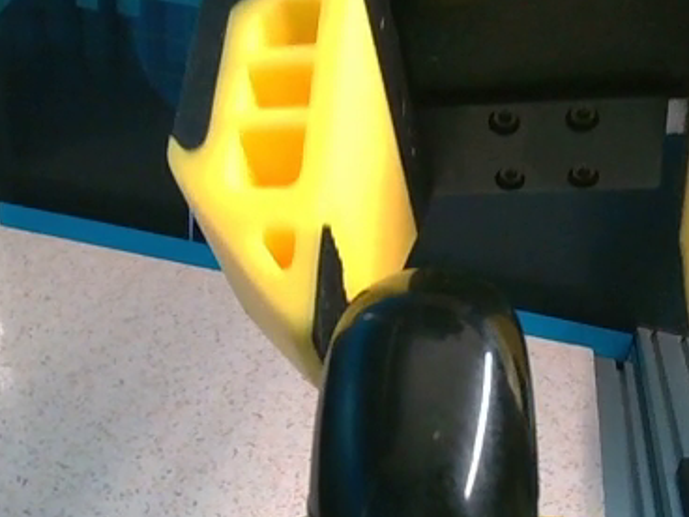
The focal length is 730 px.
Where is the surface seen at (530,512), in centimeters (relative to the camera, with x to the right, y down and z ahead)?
(1.6, 2.1, 5.9)

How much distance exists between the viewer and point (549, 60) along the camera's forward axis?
0.139 meters

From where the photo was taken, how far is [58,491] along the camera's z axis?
0.448 meters

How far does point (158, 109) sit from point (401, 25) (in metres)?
0.661

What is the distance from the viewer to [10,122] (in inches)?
32.17

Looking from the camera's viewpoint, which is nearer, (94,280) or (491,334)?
(491,334)

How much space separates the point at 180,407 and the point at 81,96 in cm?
39.9

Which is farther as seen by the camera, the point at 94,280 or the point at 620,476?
the point at 94,280

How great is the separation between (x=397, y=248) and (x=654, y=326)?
648 mm

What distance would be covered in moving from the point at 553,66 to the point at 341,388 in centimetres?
10.0

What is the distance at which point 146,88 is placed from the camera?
29.89 inches

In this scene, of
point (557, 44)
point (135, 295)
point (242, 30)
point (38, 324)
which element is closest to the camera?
point (242, 30)

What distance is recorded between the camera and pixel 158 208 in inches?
31.91

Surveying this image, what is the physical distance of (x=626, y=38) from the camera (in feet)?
0.434

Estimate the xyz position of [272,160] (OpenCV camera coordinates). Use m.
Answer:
(-0.010, -0.014, 0.107)

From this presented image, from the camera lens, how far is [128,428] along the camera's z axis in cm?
50.7

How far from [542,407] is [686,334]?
0.228m

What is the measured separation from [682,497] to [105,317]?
47.7 centimetres

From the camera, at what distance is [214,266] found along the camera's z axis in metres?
0.761

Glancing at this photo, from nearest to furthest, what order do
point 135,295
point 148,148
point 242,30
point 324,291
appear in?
point 324,291, point 242,30, point 135,295, point 148,148

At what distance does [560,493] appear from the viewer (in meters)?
0.473

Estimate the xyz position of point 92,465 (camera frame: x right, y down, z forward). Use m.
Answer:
(-0.158, 0.131, 0.470)
